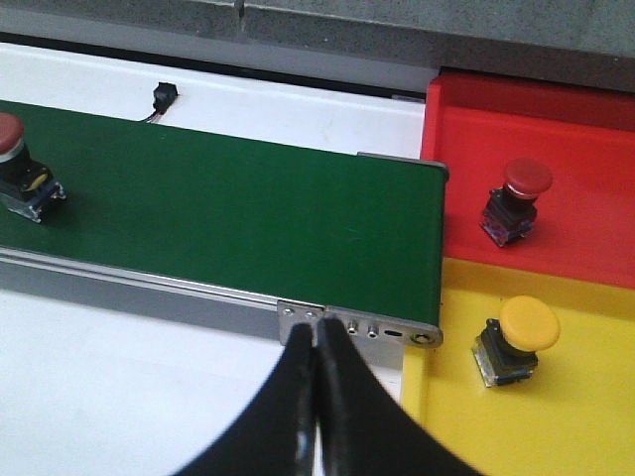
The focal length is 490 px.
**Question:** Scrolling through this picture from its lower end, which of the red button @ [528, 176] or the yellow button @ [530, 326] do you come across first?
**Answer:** The yellow button.

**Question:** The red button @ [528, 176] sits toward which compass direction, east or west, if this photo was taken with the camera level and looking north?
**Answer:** East.

